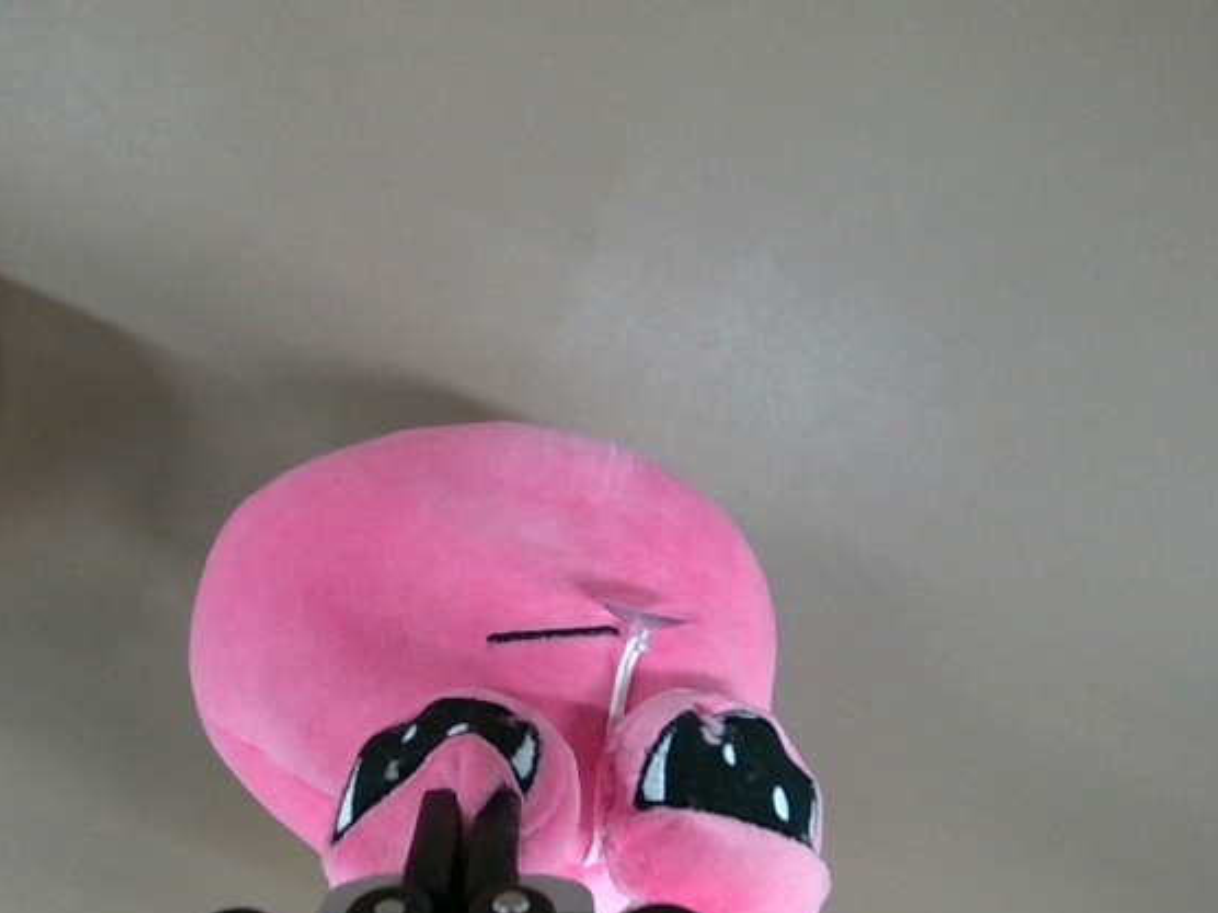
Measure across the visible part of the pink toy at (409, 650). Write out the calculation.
Physical size: about 16.2 cm
Edges: (193, 618), (769, 705)
Apparent size = sqrt((769 - 193)^2 + (705 - 618)^2) = 583 px
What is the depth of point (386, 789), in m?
0.156
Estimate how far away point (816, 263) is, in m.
0.437
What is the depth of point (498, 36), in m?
0.420
